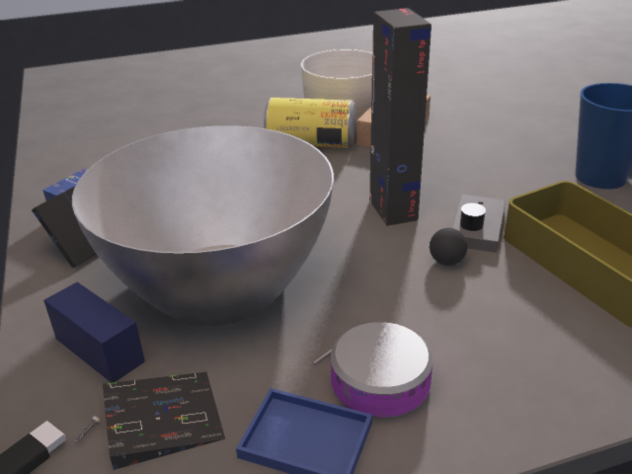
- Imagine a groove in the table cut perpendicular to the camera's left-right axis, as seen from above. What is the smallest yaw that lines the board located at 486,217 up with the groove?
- 19 deg
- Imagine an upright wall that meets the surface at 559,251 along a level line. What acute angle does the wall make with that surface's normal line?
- 90 deg
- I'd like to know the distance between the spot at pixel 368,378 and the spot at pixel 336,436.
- 2 inches
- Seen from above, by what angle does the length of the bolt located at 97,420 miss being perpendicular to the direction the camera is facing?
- 64 deg
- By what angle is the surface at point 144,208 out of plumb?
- 25 deg
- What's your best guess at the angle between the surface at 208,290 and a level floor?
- 69 deg
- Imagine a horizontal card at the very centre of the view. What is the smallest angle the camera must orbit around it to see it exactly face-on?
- 56 deg
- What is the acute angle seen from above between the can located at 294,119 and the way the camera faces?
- 81 deg
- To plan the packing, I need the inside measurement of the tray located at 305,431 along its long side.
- 3 inches
